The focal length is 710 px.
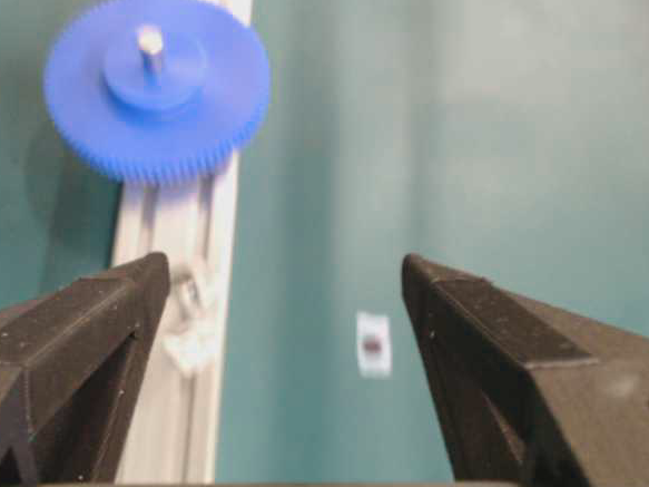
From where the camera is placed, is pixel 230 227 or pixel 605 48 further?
pixel 605 48

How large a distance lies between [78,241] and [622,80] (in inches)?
14.47

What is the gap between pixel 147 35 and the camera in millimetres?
356

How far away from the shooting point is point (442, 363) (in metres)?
0.142

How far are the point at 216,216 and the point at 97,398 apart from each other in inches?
10.23

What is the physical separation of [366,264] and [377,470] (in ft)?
0.371

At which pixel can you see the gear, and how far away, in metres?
(157, 84), 0.362 metres

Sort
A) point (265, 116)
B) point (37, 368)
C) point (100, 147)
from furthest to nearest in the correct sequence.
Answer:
point (265, 116)
point (100, 147)
point (37, 368)

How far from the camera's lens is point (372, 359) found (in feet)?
1.253

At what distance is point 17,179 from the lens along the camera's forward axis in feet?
1.347

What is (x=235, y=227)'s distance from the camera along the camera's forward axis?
16.06 inches

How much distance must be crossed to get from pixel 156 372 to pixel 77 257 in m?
0.089

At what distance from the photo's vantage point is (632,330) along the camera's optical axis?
0.400 meters

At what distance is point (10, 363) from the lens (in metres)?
0.093

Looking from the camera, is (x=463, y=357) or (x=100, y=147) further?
(x=100, y=147)

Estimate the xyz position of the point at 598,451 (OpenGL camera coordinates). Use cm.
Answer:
(3.5, -2.7, -9.1)

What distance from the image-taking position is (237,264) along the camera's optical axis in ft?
1.308

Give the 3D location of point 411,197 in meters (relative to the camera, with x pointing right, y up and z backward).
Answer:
(0.052, 0.027, -0.427)
